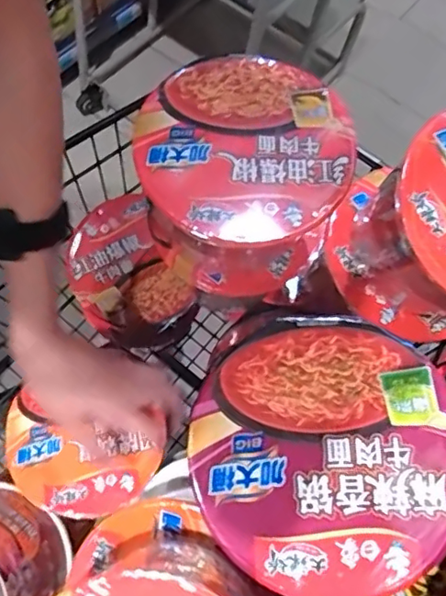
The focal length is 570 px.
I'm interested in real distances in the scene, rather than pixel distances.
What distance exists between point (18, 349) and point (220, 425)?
0.18m

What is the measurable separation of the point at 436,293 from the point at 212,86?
208mm

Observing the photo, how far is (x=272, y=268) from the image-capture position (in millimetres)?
479

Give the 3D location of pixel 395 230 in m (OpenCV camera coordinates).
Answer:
(0.115, -0.046, 0.397)

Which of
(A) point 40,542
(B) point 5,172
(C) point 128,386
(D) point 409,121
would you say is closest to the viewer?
(B) point 5,172

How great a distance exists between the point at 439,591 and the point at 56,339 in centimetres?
31.7

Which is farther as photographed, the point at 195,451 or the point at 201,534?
the point at 201,534

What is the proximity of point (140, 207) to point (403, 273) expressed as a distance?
30.2cm

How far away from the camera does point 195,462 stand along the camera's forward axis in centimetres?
31.8

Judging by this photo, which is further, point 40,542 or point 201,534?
point 40,542

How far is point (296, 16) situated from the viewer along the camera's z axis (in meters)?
1.39

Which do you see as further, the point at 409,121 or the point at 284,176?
the point at 409,121

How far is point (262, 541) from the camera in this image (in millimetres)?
314

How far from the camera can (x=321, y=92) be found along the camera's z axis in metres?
0.40

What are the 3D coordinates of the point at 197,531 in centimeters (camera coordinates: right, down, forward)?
(-1.8, 15.4, 38.6)

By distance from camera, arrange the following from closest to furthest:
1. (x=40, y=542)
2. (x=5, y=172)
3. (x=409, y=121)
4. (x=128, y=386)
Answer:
(x=5, y=172), (x=128, y=386), (x=40, y=542), (x=409, y=121)

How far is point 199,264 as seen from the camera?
46.1cm

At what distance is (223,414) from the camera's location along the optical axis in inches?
12.70

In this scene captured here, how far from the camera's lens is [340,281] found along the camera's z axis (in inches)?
19.09

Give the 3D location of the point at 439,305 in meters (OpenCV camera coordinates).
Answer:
(0.149, 0.004, 0.418)

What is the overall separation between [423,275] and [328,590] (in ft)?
0.65

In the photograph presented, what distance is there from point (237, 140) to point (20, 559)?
37.3 cm

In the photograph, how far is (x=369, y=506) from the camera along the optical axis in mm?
318
